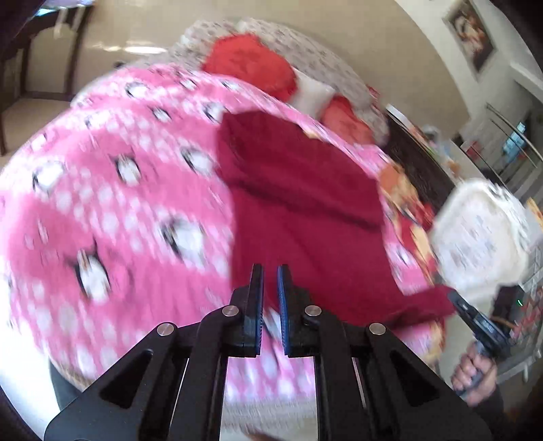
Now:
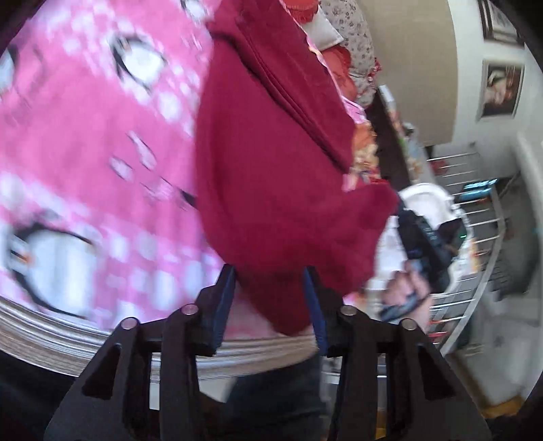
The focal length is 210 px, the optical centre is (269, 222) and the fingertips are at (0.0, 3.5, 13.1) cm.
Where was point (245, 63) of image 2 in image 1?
[259, 195]
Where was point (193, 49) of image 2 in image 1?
[217, 208]
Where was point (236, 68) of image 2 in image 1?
[254, 205]
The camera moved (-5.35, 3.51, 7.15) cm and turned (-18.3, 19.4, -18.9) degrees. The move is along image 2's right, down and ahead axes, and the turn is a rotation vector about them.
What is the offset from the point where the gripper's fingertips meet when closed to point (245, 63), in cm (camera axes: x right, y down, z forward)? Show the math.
Same point in image 1: (259, 195)
Lens distortion: too large to triangulate
Depth by eye ≈ 20.0 cm
Right of the camera ≈ -2.8 cm
Down from the camera ≈ -19.2 cm
From the fingertips = (right, down, depth) − fingertips = (-2.8, -19.2, 20.0) − (0.0, 3.5, 13.1) = (-2.8, -22.7, 6.9) cm
Would closing now pinch that exact spot? no
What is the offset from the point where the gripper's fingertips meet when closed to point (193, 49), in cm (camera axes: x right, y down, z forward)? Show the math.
Same point in image 1: (217, 208)
Lens distortion: too large to triangulate
Depth by eye ≈ 14.1 cm
Right of the camera ≈ -7.3 cm
Down from the camera ≈ -16.7 cm
From the fingertips = (right, down, depth) − fingertips = (-7.3, -16.7, 14.1) − (0.0, 3.5, 13.1) = (-7.3, -20.2, 1.0) cm
Would closing now pinch that exact spot? no
